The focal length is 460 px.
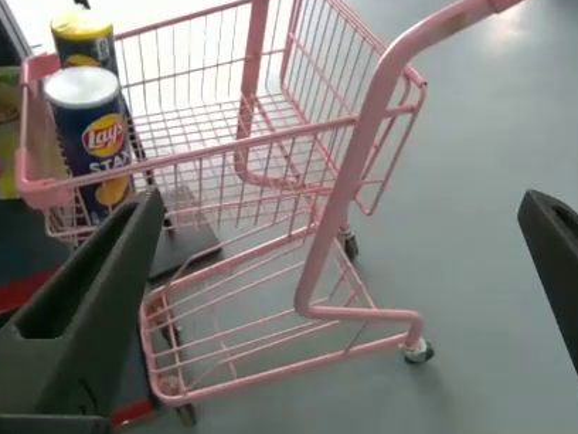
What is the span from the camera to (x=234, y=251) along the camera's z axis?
4.352ft

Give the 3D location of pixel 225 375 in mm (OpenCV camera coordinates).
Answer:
(-146, 367, 1079)

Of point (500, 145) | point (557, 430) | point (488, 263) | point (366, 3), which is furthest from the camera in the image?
point (366, 3)

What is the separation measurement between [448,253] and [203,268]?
2.323 ft

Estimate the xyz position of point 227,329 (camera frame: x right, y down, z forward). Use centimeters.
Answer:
(-15.4, 28.3, 116.7)

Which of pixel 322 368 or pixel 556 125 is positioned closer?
pixel 322 368

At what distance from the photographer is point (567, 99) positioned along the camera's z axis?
1.827 m

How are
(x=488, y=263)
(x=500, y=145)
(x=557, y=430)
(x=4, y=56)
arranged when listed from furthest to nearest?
1. (x=500, y=145)
2. (x=488, y=263)
3. (x=557, y=430)
4. (x=4, y=56)

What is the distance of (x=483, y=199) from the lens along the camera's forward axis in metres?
1.481

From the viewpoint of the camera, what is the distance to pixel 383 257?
1344 millimetres

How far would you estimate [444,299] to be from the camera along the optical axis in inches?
49.38

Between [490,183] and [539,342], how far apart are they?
563 mm

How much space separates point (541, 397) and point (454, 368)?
0.208 m

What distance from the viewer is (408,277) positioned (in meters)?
1.301

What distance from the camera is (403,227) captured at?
4.631 ft

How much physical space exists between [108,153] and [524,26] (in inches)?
93.22

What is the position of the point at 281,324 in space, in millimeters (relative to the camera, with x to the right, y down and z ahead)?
(-19, 272, 1176)

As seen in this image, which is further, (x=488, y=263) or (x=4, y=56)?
(x=488, y=263)

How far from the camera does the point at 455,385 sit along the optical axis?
3.613 ft

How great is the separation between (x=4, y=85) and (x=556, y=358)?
130.1 centimetres

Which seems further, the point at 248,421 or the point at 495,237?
the point at 495,237

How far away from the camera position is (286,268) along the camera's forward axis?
1.287 m

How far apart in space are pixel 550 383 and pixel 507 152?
32.95 inches
